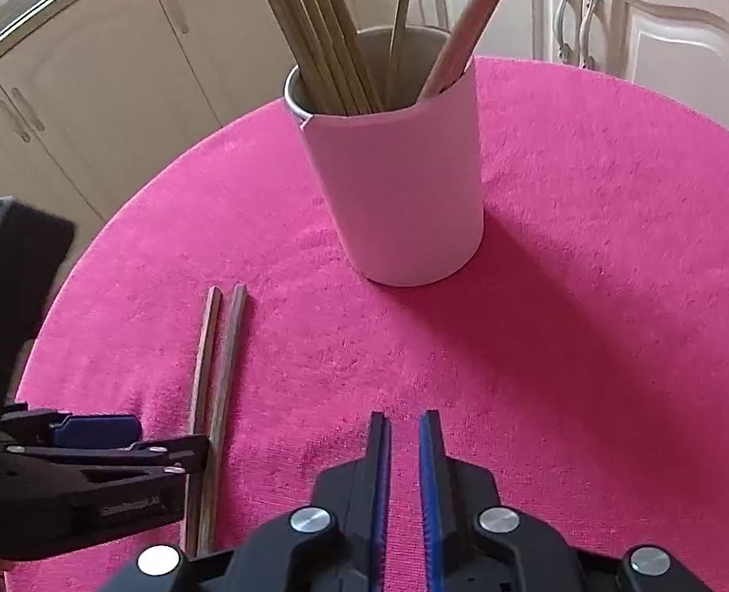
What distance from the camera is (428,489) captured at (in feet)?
0.30

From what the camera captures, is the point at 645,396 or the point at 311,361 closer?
the point at 645,396

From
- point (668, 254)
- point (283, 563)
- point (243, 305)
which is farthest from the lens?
point (243, 305)

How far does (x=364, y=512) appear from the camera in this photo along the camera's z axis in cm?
8.2

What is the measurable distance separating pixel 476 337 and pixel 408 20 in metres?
0.95

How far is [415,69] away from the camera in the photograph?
0.21 meters

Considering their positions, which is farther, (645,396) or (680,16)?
(680,16)

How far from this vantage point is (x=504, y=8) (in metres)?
0.67

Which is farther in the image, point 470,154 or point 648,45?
point 648,45

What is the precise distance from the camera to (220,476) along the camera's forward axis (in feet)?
0.73

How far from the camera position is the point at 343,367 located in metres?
0.24

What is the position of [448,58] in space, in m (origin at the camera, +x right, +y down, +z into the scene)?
(0.027, -0.079, 0.148)

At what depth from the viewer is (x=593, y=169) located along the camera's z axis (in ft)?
0.89

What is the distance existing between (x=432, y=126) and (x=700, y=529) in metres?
0.20

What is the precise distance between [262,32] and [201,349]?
114.2cm

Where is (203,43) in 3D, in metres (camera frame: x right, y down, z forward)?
(-0.414, -0.632, 1.064)

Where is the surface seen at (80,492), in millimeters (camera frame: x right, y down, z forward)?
(-86, 57, 119)

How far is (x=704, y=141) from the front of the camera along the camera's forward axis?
0.27 meters

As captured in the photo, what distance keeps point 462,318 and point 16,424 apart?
0.22 meters

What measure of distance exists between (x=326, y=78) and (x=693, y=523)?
0.839 ft

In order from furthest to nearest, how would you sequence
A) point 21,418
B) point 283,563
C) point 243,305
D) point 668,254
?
point 243,305
point 668,254
point 21,418
point 283,563

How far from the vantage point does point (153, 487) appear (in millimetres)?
148

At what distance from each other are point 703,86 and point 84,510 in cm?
65.1
